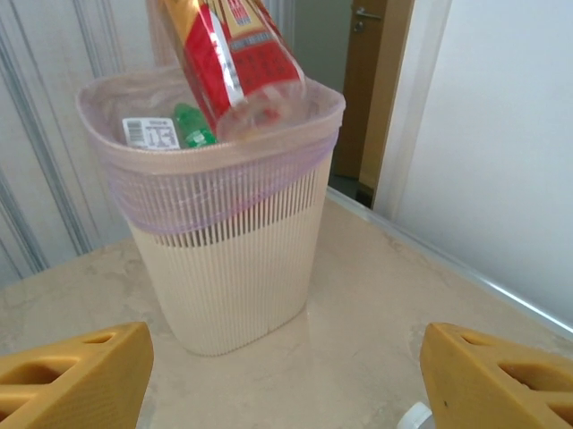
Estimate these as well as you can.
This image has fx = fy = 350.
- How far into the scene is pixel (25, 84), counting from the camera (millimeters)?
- 504 millimeters or so.
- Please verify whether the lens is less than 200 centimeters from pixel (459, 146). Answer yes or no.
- yes
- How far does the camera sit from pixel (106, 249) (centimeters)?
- It's 61.7 centimeters away.
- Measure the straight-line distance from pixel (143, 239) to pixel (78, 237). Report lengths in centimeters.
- Around 40.8 centimeters.
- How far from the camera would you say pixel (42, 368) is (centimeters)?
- Somewhere near 7.2 centimeters.
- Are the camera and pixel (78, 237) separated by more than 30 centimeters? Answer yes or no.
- yes
